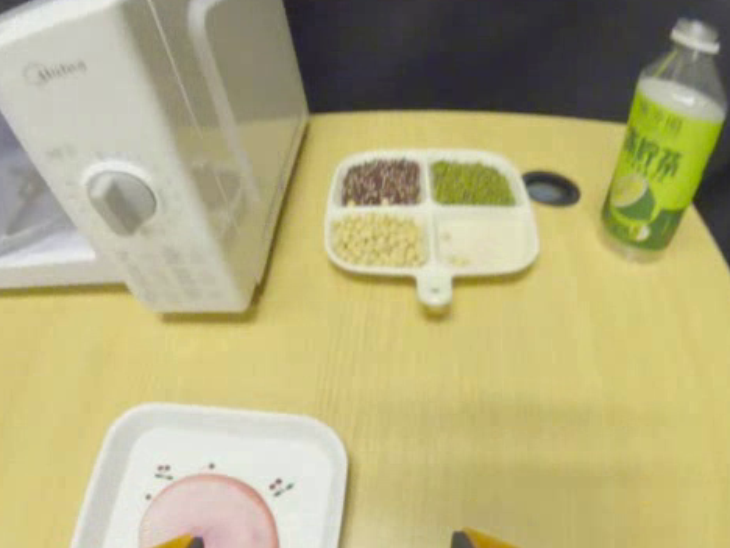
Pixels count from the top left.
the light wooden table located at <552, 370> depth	280mm.
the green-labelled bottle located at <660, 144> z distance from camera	256mm.
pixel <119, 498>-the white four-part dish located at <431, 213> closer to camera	Pixel <119, 498>.
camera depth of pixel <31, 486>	240mm.
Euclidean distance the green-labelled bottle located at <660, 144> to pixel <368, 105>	403mm.
